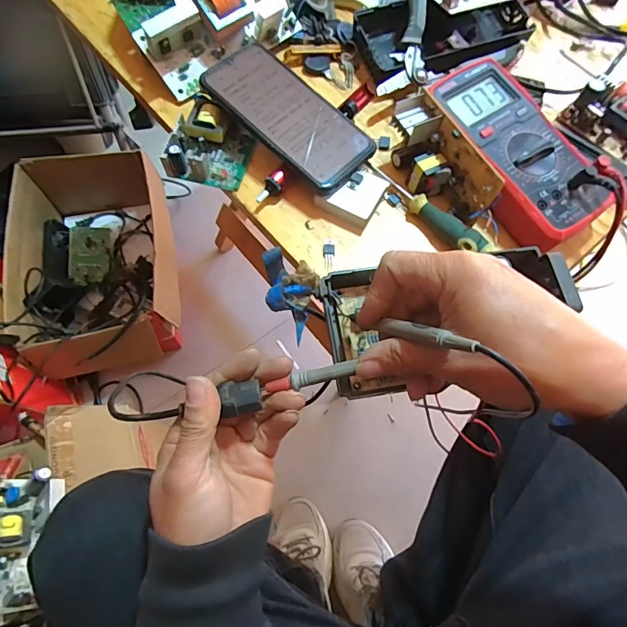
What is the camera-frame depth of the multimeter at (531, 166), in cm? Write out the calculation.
Edge pixels: (456, 68), (575, 234)
Real size across the line of sight ~ 18.5 cm
Size in the image = sqrt((575 - 456)**2 + (234 - 68)**2) = 204 px
Focal length ~ 420 px
Depth = focal length * real size / size in the image = 420 * 18.5 / 204 = 38.1 cm
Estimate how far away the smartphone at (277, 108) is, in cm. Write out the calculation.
Edge pixels: (221, 59), (354, 171)
Real size across the line of sight ~ 16.1 cm
Size in the image = sqrt((354 - 221)**2 + (171 - 59)**2) = 174 px
Depth = focal length * real size / size in the image = 420 * 16.1 / 174 = 38.9 cm
